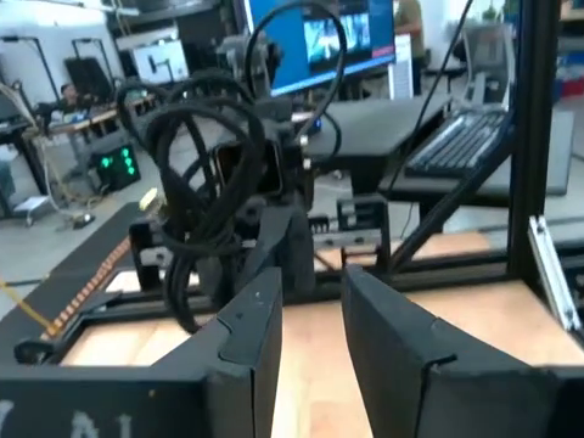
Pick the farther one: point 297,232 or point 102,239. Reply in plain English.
Point 102,239 is farther.
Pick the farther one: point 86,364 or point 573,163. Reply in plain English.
Point 573,163 is farther.
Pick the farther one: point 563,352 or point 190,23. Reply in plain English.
Point 190,23 is farther.
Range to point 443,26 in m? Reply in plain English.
Estimated at 4.51 m.
